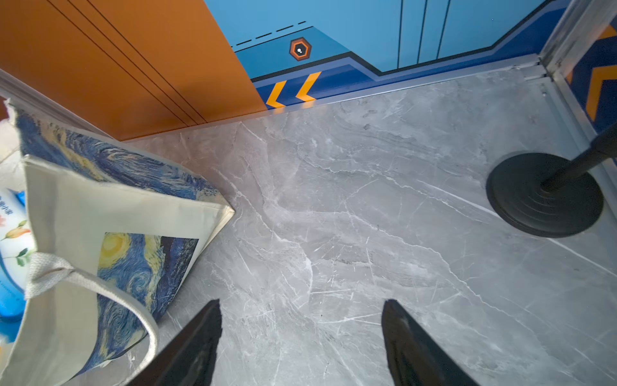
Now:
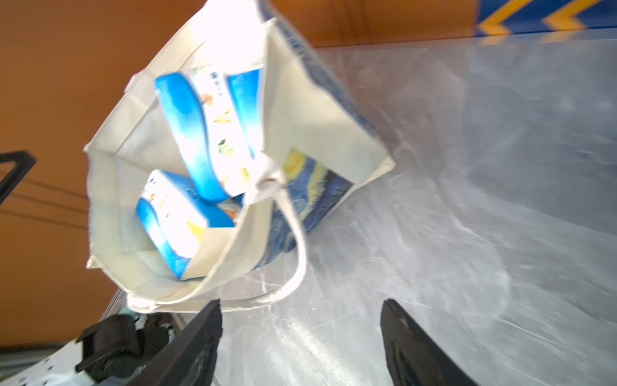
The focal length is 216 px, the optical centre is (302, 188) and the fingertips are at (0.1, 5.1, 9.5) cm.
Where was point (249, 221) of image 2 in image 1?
[39, 313]
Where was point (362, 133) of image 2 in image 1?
[183, 199]
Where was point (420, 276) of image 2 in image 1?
[264, 289]
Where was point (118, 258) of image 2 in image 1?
out of view
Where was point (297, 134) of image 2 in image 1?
[106, 220]
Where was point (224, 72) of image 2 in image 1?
[11, 190]
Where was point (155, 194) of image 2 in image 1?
out of view
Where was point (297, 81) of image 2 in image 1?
[83, 184]
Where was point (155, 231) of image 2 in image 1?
out of view
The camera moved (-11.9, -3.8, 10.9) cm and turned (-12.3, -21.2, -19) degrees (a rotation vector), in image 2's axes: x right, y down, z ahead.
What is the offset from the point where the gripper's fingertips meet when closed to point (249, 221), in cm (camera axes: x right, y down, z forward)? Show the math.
In image 1: (39, 313)
Lens distortion: small
Without the rotation = (39, 313) rotated by (12.3, 21.2, 19) degrees = (176, 182)
Shift in x = 176 - 249 = -73 px
Pixels from centre = 176 - 302 = -126 px
Depth = (focal length × move right - pixels from centre × move ahead) / shift = (216 × (-11.9) - (-126) × 10.9) / (-73) = (-2570.4 - (-1373.4)) / (-73) = -1197 / (-73) = 16.4 cm
Right of the camera ≈ -4.0 cm
Down from the camera ≈ 2.3 cm
Offset = (right, down, depth) - fingertips = (-4.0, 2.3, 16.4) - (0.1, 5.1, 9.5) = (-4.1, -2.8, 6.9) cm
Would the fingertips close on that exact spot? no
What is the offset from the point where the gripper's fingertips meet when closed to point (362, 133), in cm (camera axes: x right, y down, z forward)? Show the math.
In image 1: (183, 199)
Lens distortion: small
Without the rotation = (183, 199) rotated by (12.3, 21.2, 19) degrees = (280, 130)
Shift in x = 280 - 362 = -82 px
Pixels from centre = 280 - 302 = -22 px
Depth = (focal length × move right - pixels from centre × move ahead) / shift = (216 × (-11.9) - (-22) × 10.9) / (-82) = (-2570.4 - (-239.8)) / (-82) = -2330.6 / (-82) = 28.4 cm
Right of the camera ≈ 8.0 cm
Down from the camera ≈ -6.7 cm
Offset = (right, down, depth) - fingertips = (8.0, -6.7, 28.4) - (0.1, 5.1, 9.5) = (7.9, -11.8, 18.9) cm
Would the fingertips close on that exact spot? no
